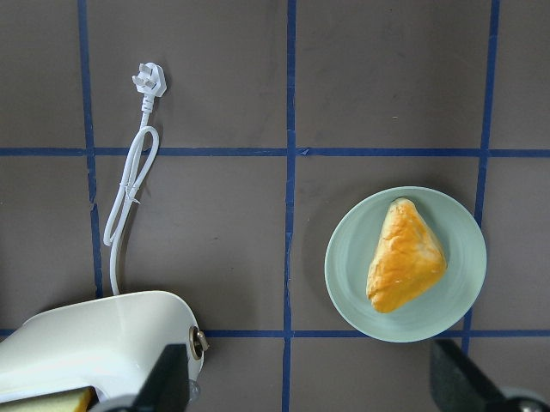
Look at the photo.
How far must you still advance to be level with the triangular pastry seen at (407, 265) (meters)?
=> Around 0.295 meters
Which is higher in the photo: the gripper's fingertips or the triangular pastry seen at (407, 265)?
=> The triangular pastry seen at (407, 265)
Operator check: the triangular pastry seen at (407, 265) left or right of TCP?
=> Right
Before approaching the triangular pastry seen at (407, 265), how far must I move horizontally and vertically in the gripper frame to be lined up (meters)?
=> Right: 0.138 meters, down: 0.038 meters
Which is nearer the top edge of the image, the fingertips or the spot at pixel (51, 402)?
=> The fingertips
